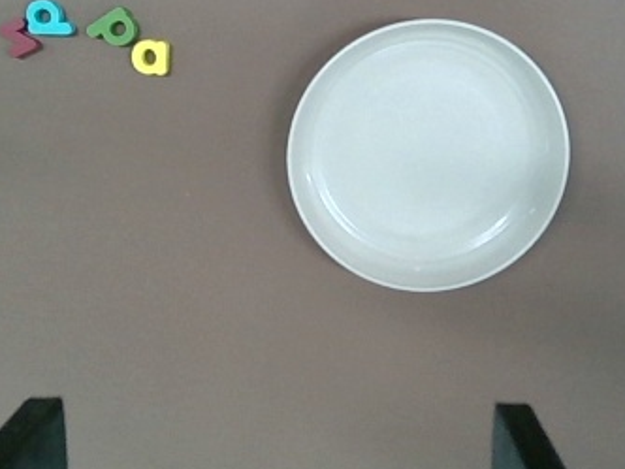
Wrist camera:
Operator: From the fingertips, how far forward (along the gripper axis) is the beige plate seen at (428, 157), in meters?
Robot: ~0.374 meters
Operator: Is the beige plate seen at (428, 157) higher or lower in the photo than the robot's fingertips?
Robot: higher
